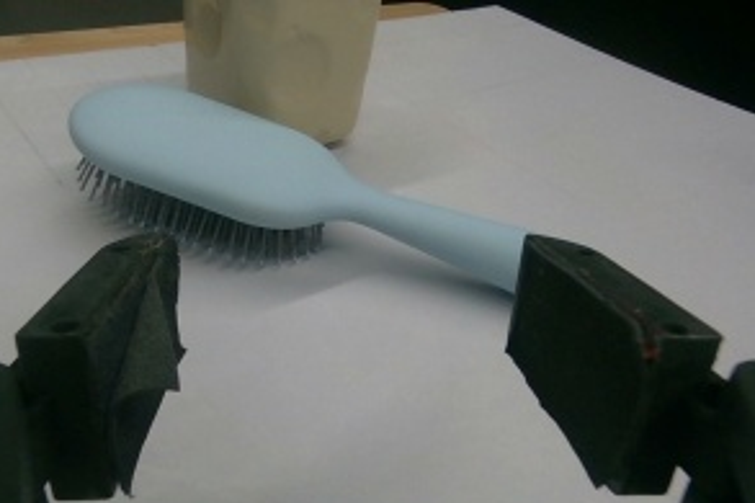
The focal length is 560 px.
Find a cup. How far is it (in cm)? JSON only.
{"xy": [277, 52], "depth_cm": 25.9}
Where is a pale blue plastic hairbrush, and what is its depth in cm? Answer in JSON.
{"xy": [220, 161], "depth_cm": 22.1}
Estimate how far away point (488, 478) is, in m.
0.178
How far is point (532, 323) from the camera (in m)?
0.102
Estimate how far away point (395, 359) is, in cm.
21.0
